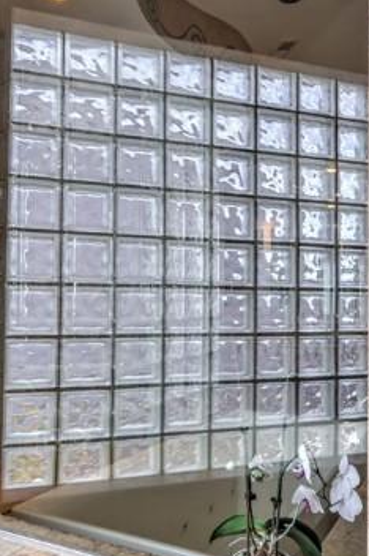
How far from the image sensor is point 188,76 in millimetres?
1837

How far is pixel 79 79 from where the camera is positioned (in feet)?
5.99

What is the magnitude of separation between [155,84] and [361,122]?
84 cm

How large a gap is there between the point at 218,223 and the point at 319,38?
0.59 metres

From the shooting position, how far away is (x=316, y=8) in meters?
1.51

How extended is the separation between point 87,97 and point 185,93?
0.31 metres

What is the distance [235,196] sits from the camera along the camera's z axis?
1.72 meters

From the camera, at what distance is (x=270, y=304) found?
160cm

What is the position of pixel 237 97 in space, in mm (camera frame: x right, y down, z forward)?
(172, -563, 1746)

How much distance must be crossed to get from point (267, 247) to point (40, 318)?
71cm

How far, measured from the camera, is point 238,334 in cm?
168

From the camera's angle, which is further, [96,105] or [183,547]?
[96,105]

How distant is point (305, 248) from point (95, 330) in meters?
0.69

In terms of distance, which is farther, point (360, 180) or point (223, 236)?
point (223, 236)

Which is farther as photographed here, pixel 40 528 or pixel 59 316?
pixel 59 316

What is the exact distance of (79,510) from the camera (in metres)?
1.49

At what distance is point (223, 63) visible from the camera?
70.9 inches

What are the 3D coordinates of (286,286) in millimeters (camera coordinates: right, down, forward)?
(299, 26, 1580)

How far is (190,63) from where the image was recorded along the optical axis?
184cm

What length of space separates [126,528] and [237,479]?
0.98 feet

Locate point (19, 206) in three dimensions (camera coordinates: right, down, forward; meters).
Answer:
(-0.48, -0.21, 1.71)

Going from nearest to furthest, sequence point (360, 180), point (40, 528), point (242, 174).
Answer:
point (360, 180) < point (40, 528) < point (242, 174)

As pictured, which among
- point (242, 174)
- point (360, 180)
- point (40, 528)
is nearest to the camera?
point (360, 180)
